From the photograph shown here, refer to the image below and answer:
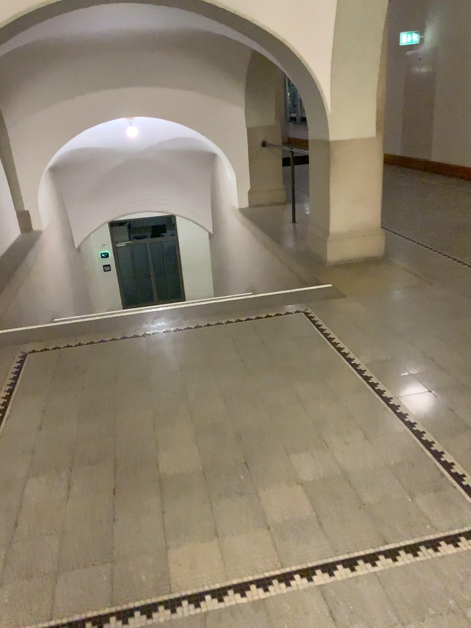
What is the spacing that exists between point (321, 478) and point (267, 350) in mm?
1292

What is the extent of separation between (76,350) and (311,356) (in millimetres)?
1655

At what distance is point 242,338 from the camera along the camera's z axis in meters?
3.65

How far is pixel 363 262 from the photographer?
4.98 m

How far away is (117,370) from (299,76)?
307cm

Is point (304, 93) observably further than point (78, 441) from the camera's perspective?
Yes

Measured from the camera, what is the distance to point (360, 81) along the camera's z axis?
4.55 meters

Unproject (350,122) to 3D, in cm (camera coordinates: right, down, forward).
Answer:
(104, -166, 467)

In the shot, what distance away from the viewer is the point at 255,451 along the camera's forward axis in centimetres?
246

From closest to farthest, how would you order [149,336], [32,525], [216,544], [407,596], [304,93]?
[407,596], [216,544], [32,525], [149,336], [304,93]

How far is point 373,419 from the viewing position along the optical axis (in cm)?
262

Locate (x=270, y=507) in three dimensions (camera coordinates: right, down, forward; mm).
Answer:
(143, 813, 2107)

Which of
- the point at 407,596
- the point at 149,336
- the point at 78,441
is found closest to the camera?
the point at 407,596

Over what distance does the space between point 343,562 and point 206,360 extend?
174cm

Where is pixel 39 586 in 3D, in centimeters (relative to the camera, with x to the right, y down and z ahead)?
(-69, 98, 183)

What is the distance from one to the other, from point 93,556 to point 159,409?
1.00m

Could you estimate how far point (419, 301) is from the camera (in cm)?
399

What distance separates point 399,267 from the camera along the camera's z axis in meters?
4.78

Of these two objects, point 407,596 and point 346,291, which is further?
point 346,291

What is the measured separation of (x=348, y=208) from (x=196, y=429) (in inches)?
121

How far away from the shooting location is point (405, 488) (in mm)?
2162

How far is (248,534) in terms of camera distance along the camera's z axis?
1989 millimetres

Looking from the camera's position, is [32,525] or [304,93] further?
[304,93]
